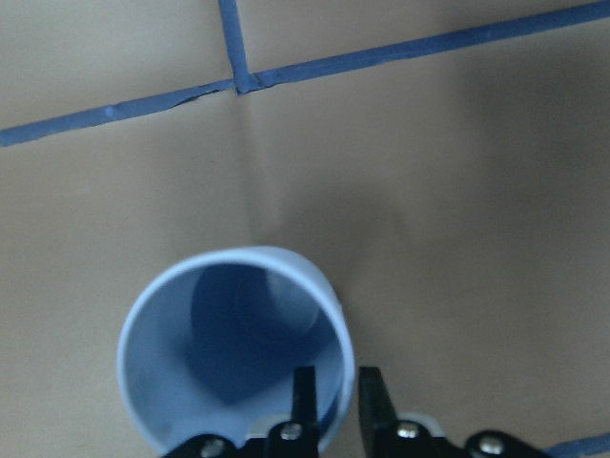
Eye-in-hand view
Prompt: The cup near (216, 336) is the target. How far do I shift sideways and vertically to align? [inches] Answer in JSON. Use signs: + is right and down.
Response: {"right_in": -2.1, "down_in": -0.2}

Prompt: how far forward along the gripper's axis is the cup near (216, 336) relative to the finger tips
[inches] Answer in JSON.
Response: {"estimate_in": 1.6}

